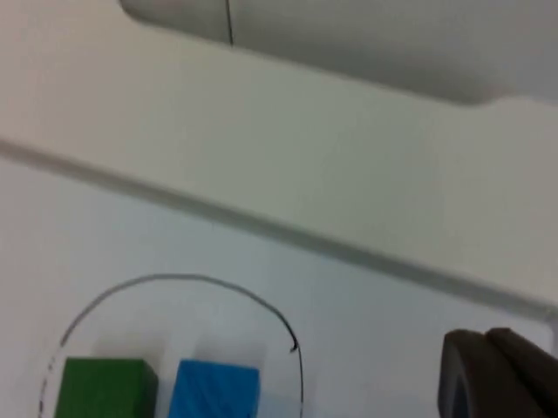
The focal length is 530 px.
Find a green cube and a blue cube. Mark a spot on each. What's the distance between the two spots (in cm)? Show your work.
Green cube: at (99, 387), depth ≈ 31.9 cm
Blue cube: at (210, 389), depth ≈ 31.9 cm
Difference in the image plane ≈ 6.6 cm
Depth difference = 31.9 − 31.9 = 0.0 cm
Total distance = √(difference in the image plane² + depth difference²) = √(6.6² + 0.0²) = 6.6 cm
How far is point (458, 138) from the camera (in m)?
0.479
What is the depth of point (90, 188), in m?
0.445
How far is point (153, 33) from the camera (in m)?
0.535
